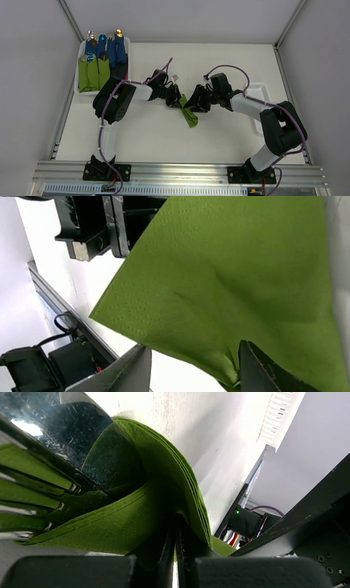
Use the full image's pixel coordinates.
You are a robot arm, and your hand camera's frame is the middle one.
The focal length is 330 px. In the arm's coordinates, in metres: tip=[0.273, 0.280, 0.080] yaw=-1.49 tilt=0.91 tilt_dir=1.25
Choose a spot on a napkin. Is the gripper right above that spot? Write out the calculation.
Napkin: pixel (240, 262)
Where the gripper would land: (199, 346)
Offset right in the image ≈ -0.001 m
Offset up in the image ≈ 0.033 m
Image right, in the arm's axes = (cos(yaw), sin(yaw)) = (cos(-1.49), sin(-1.49)) = (0.081, -0.997)
Image up, in the arm's axes = (-sin(yaw), cos(yaw)) = (0.997, 0.081)
Move = offset right × image right + offset up × image up = -0.001 × (0.081, -0.997) + 0.033 × (0.997, 0.081) = (0.033, 0.004) m
New position = tip + move = (0.273, 0.280) + (0.033, 0.004) = (0.306, 0.284) m
Length of the move = √(0.033² + 0.004²) = 0.033 m
Lined up (within 0.02 m)? 0.033 ≥ 0.02, so no
